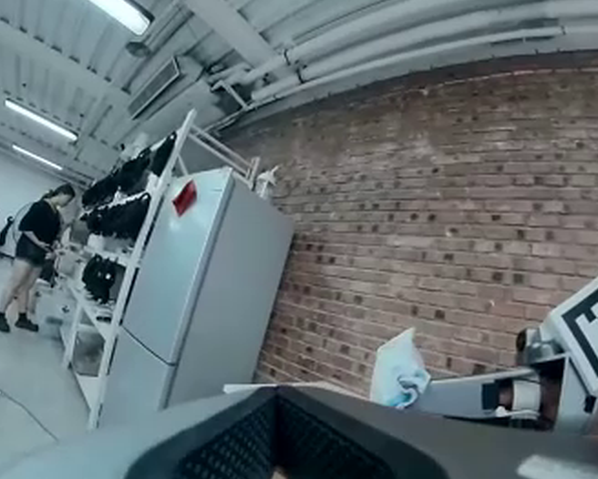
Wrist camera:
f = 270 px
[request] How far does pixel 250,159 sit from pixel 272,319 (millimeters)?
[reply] 1326 mm
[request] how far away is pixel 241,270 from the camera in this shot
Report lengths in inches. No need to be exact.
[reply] 48 in
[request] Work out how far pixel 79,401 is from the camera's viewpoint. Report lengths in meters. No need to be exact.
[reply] 1.28 m
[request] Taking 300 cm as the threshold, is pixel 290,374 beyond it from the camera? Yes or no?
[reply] no
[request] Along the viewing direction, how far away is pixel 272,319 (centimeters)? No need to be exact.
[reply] 148 cm
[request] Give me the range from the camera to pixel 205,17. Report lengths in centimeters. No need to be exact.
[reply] 155 cm
